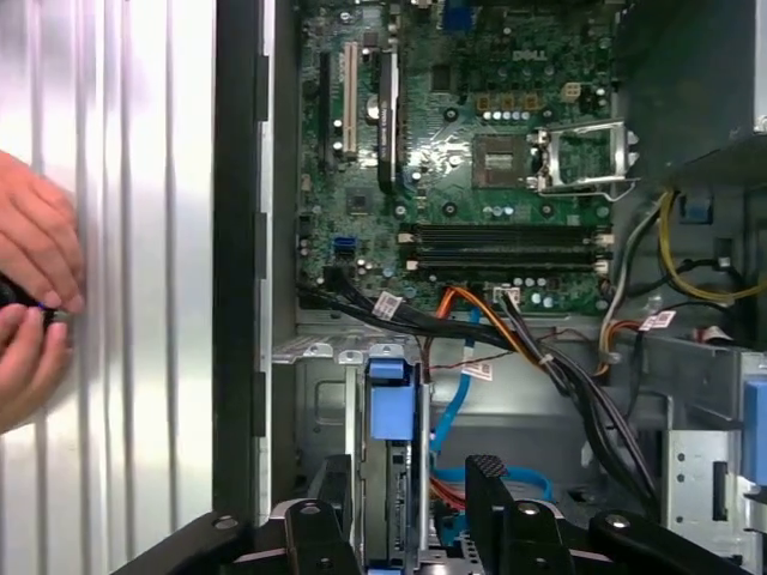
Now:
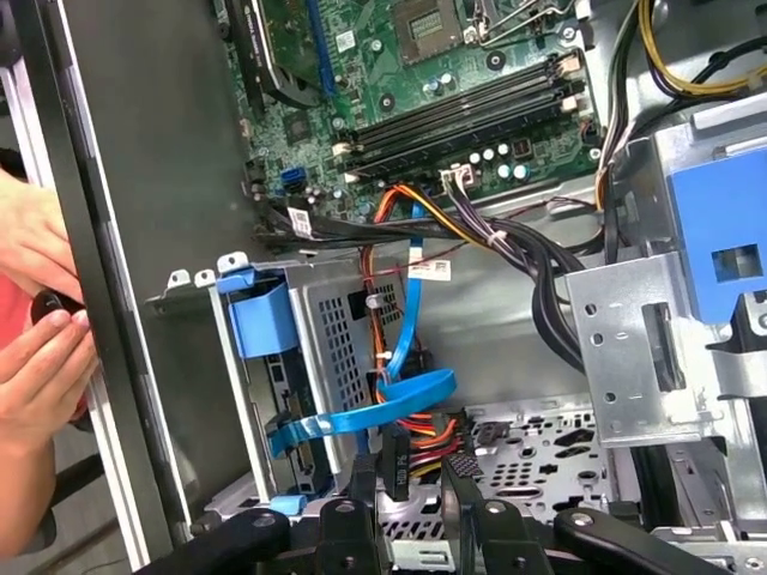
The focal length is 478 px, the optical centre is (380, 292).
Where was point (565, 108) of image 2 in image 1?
[598, 268]
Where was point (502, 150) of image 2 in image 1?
[541, 282]
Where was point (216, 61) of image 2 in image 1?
[295, 112]
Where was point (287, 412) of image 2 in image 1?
[398, 493]
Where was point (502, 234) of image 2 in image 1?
[550, 358]
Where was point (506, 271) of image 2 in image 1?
[507, 373]
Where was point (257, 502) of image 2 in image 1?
hidden
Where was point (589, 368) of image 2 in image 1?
[671, 497]
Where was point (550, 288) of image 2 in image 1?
[600, 416]
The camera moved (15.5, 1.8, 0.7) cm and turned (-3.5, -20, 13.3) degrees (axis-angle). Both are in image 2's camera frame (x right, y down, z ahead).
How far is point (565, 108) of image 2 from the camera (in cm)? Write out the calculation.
In image 1: (598, 268)
Lens distortion: small
Without the rotation = (598, 268) rotated by (3.5, 20, -13.3) degrees = (832, 141)
Shift in x = 832 - 565 = 267 px
Pixels from centre = 832 - 380 = 452 px
Depth = (focal length × move right - pixels from centre × move ahead) / shift = (478 × 15.5 - 452 × 0.7) / 267 = (7409 - 316.4) / 267 = 7092.6 / 267 = 26.6 cm
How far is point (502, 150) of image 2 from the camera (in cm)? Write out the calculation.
In image 1: (541, 282)
Lens distortion: small
Without the rotation = (541, 282) rotated by (3.5, 20, -13.3) degrees = (749, 180)
Shift in x = 749 - 502 = 247 px
Pixels from centre = 749 - 380 = 369 px
Depth = (focal length × move right - pixels from centre × move ahead) / shift = (478 × 15.5 - 369 × 0.7) / 247 = (7409 - 258.3) / 247 = 7150.7 / 247 = 29.0 cm
